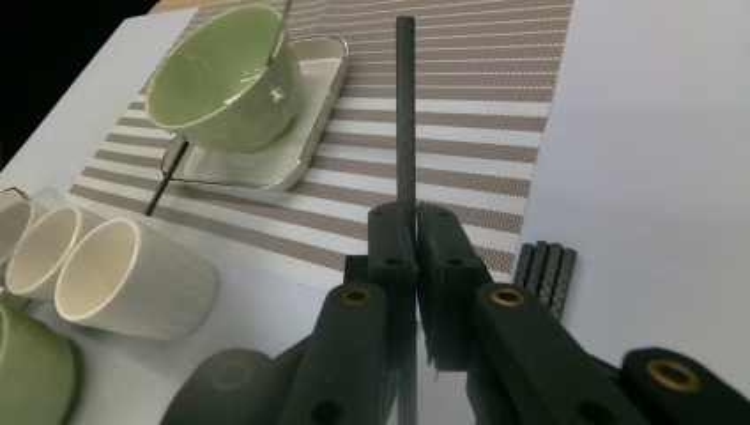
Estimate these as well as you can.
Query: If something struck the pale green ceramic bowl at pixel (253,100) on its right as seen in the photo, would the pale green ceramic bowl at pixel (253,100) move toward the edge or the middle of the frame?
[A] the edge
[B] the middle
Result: [A] the edge
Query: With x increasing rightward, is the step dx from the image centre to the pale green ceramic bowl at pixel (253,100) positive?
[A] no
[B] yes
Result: [A] no
